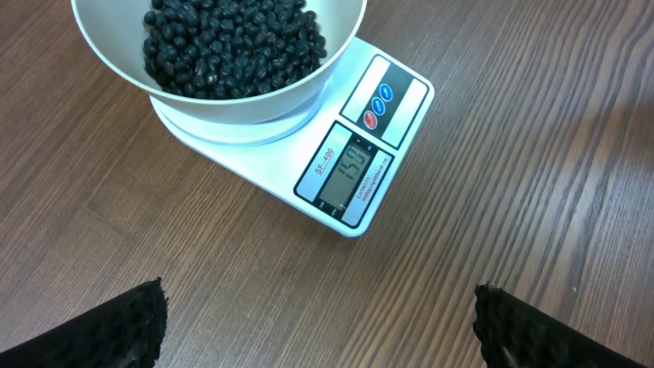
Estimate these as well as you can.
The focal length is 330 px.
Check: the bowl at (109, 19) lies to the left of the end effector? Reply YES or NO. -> YES.
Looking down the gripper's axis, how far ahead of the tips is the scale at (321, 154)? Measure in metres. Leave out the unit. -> 0.167
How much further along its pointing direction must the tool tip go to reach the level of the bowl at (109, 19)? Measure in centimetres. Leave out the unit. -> 14.8
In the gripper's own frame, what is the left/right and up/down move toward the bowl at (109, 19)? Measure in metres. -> left by 0.130; up by 0.075
